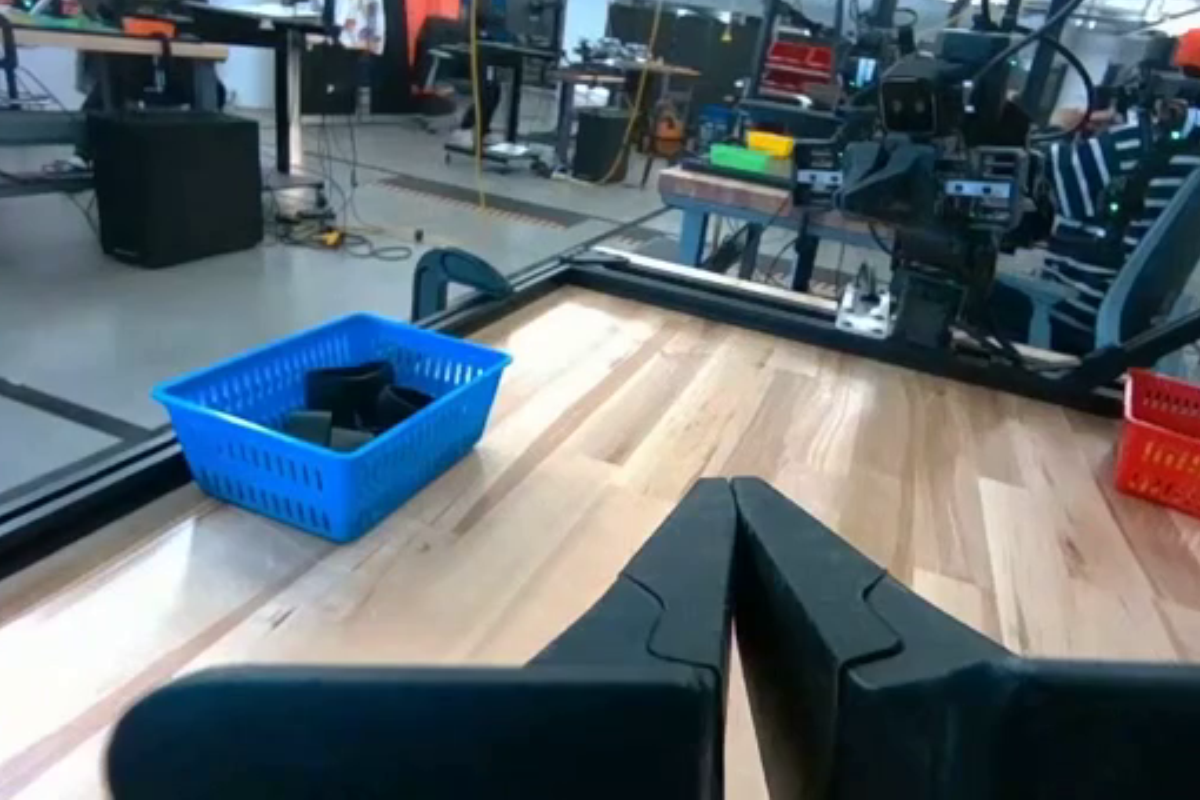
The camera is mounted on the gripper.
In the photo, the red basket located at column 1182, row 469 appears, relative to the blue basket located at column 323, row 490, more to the right.
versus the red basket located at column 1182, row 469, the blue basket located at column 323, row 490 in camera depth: closer
